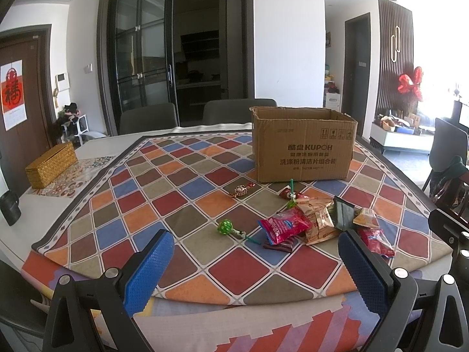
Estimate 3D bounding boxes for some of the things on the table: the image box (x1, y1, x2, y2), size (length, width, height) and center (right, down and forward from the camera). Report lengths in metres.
1. pink snack packet: [258, 207, 312, 245], [0.070, 0.047, 0.039], [0.081, 0.084, 0.307] m
2. brown snack packet: [297, 198, 340, 245], [0.065, 0.060, 0.047], [0.140, 0.075, 0.306] m
3. green wrapped lollipop: [217, 219, 261, 245], [0.067, 0.016, 0.023], [0.007, 0.091, 0.321] m

